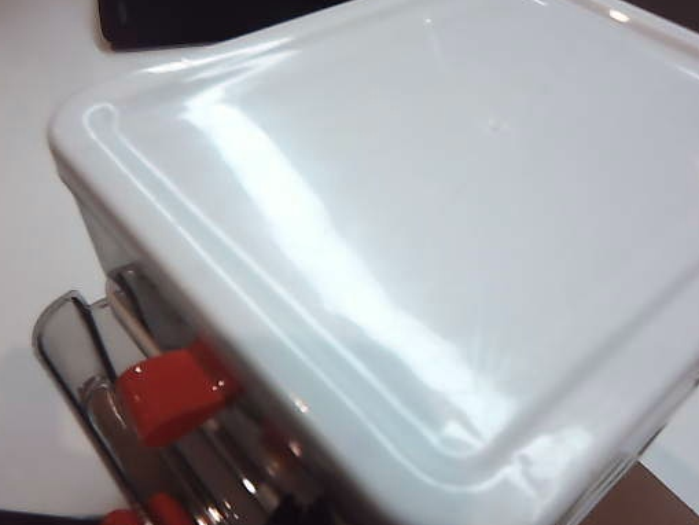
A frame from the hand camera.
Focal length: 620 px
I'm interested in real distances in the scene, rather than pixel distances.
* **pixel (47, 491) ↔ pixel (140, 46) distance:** 44.4 cm
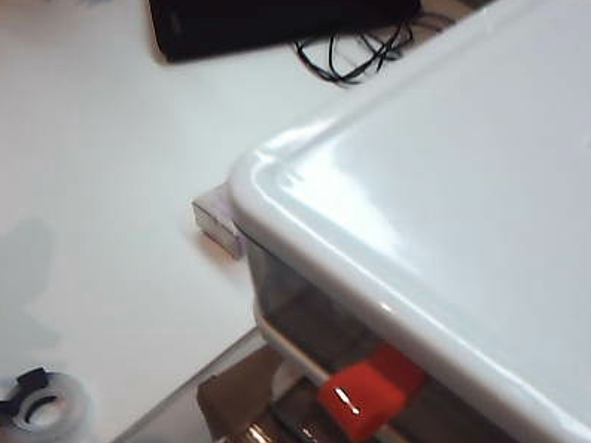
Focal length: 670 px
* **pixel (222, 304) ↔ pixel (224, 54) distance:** 33.1 cm
